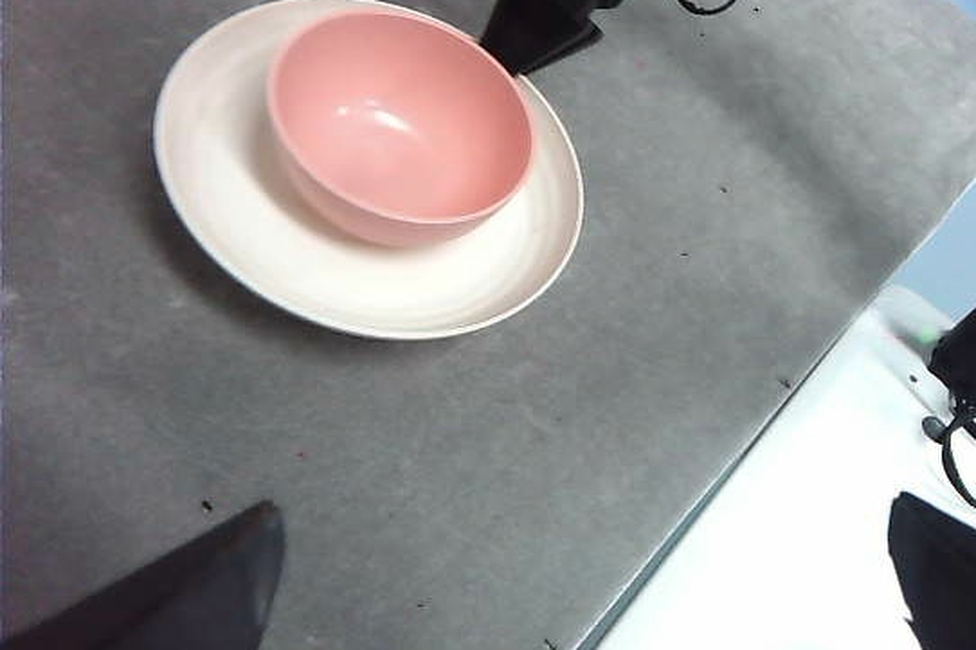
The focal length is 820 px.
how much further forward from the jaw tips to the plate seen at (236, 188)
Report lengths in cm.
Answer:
31.2 centimeters.
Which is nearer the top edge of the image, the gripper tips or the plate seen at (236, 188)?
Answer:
The plate seen at (236, 188).
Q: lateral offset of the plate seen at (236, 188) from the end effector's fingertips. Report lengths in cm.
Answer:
18.2 centimeters left.
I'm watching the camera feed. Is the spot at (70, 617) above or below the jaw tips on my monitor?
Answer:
Below.
